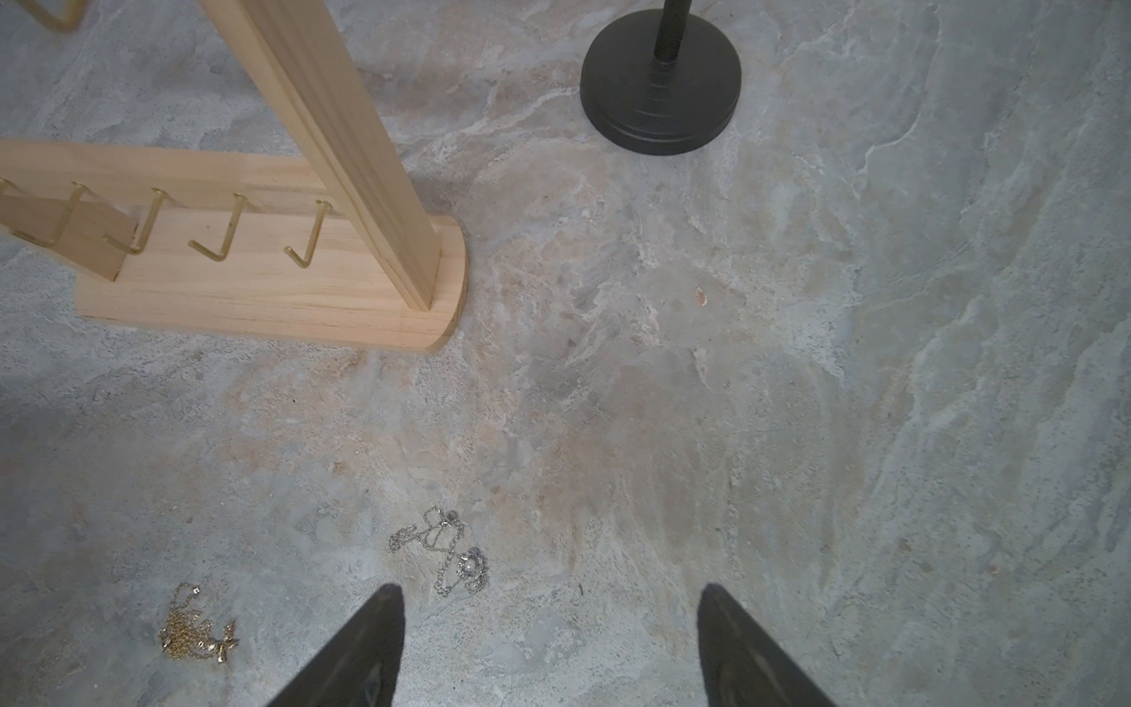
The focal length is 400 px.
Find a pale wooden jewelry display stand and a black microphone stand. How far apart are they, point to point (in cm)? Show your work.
Pale wooden jewelry display stand: at (268, 288), depth ~ 25.6 cm
Black microphone stand: at (661, 91), depth ~ 28.5 cm
Offset in the image plane ~ 29.6 cm
Depth offset = 28.5 - 25.6 = 2.9 cm
Distance = sqrt(offset in the image plane**2 + depth offset**2) = sqrt(29.6**2 + 2.9**2) = 29.7 cm
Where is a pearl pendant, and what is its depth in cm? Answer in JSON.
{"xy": [470, 566], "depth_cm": 21.8}
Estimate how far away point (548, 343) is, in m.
0.254
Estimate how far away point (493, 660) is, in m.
0.207
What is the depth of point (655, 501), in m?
0.226
